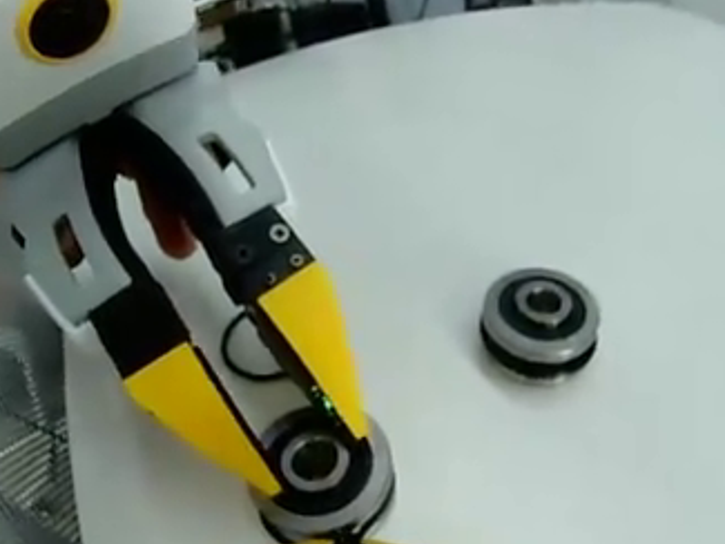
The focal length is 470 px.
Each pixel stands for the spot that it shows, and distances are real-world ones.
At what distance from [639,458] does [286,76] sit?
0.478m

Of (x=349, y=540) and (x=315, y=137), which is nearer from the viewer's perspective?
(x=349, y=540)

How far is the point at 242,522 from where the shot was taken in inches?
4.98

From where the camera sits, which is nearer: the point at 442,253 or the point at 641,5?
the point at 442,253

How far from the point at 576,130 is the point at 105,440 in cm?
32.6

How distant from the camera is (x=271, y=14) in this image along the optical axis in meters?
3.069

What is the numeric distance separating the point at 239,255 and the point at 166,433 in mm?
81

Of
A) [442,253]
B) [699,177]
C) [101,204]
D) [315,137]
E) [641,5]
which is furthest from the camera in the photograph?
[641,5]

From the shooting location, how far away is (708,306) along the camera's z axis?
0.531ft

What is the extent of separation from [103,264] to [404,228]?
0.146 meters

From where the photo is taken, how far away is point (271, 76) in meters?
0.488

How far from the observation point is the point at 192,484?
0.138 m

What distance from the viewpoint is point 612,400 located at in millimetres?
140

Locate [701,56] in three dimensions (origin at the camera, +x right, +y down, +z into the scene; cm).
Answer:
(44.6, -29.4, 45.5)

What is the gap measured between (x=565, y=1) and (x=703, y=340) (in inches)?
66.18

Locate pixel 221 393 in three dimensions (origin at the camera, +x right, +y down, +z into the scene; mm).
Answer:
(-36, 31, 115)

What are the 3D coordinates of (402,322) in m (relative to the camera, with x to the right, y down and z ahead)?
(0.016, 0.019, 0.182)

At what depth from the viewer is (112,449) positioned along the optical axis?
0.152 meters

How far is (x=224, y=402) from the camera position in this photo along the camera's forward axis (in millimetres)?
111

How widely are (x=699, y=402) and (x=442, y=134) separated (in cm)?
23.0

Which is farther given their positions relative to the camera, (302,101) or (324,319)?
(302,101)

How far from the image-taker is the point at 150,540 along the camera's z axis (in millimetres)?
123

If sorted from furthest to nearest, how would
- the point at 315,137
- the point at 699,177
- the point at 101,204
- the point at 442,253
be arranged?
the point at 315,137 → the point at 699,177 → the point at 442,253 → the point at 101,204
